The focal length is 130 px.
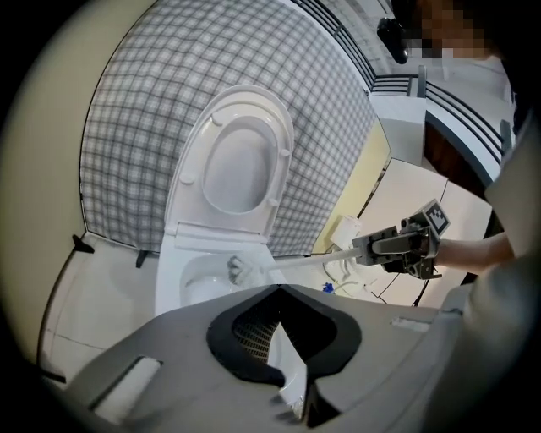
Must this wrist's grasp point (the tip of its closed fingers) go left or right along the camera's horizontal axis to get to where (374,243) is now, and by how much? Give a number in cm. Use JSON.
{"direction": "right", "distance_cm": 18.1}

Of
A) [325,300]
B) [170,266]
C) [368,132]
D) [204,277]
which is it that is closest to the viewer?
[325,300]

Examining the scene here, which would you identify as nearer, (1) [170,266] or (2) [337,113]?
(1) [170,266]

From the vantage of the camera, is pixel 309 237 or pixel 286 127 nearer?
pixel 286 127

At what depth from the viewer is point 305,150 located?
0.755 m

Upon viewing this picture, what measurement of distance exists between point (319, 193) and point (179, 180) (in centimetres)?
95.7

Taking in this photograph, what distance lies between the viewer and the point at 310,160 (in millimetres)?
810

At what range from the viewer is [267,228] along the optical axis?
1.727ft

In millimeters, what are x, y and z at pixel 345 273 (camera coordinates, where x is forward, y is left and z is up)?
(1199, -778, -603)

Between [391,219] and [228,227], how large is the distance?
1.956m

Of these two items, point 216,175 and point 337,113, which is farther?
point 337,113

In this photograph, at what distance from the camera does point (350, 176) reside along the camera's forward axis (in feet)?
3.635

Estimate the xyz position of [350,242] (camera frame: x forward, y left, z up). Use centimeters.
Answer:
(121.2, -81.6, -26.1)

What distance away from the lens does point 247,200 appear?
488mm

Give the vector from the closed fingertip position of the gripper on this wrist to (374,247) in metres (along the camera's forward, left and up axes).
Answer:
(0.085, -0.179, -0.001)

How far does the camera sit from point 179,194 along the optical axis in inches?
12.52

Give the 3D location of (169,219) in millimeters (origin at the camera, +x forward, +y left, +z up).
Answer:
(319, 306, -6)

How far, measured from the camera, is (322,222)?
1233 mm

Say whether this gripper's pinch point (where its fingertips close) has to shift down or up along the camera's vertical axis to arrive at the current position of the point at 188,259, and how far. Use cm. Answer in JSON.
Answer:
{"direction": "down", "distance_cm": 6.2}

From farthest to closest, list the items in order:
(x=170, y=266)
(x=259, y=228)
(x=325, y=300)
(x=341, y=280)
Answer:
1. (x=341, y=280)
2. (x=259, y=228)
3. (x=170, y=266)
4. (x=325, y=300)

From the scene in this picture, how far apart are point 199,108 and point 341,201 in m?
1.353

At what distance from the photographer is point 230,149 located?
392 millimetres

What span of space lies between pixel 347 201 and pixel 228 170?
1325mm

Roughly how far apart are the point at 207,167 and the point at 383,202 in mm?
2055

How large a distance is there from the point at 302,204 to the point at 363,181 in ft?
3.013

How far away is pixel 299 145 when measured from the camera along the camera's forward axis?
71.9 cm

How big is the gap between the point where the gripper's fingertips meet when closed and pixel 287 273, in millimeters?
1066
